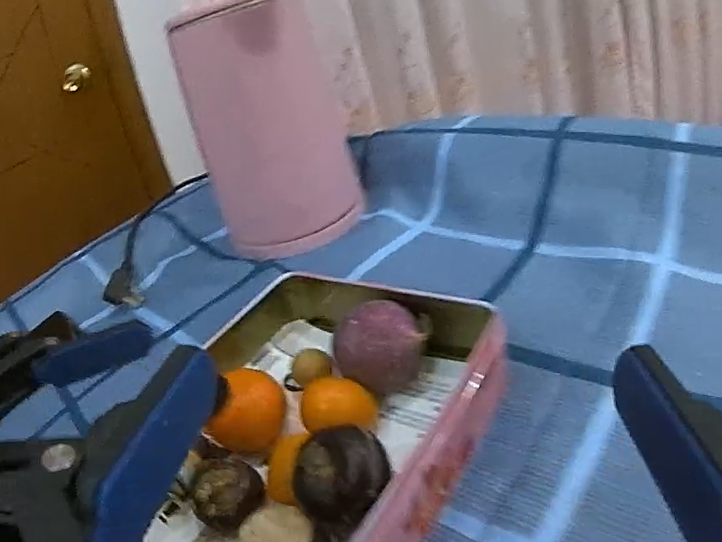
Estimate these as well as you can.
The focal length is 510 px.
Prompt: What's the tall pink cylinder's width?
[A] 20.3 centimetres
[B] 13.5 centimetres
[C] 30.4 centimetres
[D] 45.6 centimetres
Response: B

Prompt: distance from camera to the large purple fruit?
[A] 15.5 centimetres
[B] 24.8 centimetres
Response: B

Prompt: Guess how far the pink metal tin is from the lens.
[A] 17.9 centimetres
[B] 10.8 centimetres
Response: A

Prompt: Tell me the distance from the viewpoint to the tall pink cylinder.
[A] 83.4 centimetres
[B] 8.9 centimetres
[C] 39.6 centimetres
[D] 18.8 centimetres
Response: C

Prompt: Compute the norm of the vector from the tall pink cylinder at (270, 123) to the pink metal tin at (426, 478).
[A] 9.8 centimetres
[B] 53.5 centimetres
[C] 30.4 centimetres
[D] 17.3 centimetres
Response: C

